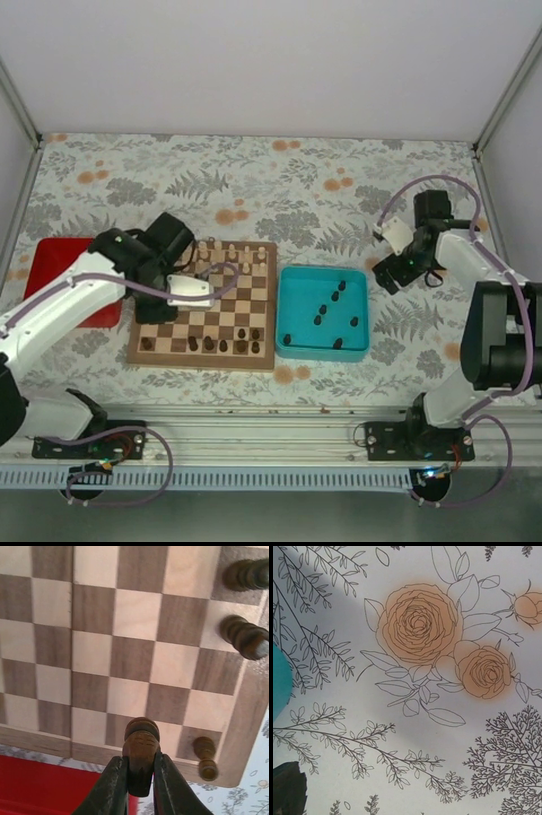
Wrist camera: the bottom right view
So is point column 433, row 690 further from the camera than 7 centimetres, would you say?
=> yes
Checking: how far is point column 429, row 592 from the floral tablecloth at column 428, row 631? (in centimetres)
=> approx. 1.9 centimetres
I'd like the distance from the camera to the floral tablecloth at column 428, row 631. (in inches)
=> approx. 5.3 inches
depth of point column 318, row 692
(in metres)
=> approx. 0.139 metres
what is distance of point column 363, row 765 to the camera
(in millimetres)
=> approx. 145 millimetres
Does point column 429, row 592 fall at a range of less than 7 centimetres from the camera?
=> no
